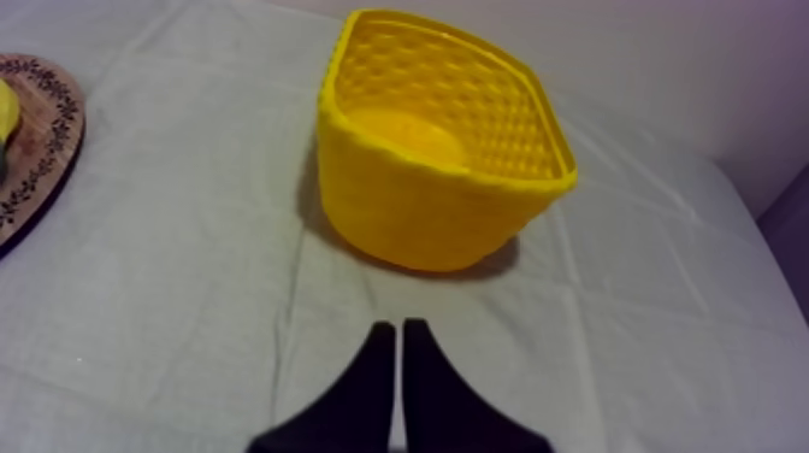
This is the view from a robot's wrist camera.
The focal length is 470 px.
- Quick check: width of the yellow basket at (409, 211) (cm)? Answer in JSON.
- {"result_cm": 15.2}
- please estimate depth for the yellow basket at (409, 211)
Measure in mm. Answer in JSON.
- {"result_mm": 268}
